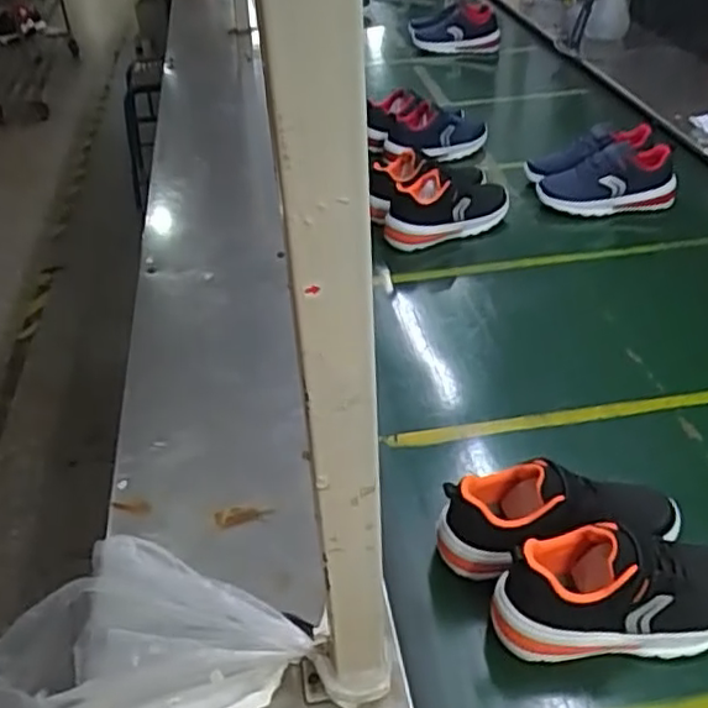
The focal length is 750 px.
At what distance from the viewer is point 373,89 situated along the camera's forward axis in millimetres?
2019

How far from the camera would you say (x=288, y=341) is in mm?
1012

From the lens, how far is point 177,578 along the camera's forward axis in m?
0.687

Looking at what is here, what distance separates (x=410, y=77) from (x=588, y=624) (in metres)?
1.614

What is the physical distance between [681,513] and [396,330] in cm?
44.7

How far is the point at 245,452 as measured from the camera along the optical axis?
2.833 ft

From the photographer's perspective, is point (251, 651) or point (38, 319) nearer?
point (251, 651)

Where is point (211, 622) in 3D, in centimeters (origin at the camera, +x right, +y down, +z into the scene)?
(-12.2, 23.0, 64.2)

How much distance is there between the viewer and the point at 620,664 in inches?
26.76

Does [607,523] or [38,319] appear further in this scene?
[38,319]

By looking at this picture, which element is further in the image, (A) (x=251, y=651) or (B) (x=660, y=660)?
(B) (x=660, y=660)

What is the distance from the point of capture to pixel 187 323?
1.095 meters

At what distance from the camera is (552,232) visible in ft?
4.410

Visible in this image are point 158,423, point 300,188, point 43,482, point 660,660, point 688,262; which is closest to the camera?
point 300,188

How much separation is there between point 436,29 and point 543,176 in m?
0.834

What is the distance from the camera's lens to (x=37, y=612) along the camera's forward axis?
0.803 m

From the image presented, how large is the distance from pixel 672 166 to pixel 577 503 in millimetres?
868

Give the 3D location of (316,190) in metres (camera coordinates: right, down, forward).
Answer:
(-0.017, -0.075, 0.342)

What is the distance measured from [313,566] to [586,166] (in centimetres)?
94.2

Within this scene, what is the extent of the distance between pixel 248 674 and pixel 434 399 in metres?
0.431

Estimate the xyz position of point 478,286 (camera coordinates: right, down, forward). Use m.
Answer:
(0.192, -0.105, 1.156)

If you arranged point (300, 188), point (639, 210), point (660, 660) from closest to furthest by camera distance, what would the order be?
point (300, 188) → point (660, 660) → point (639, 210)

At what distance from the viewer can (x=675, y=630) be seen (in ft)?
2.164
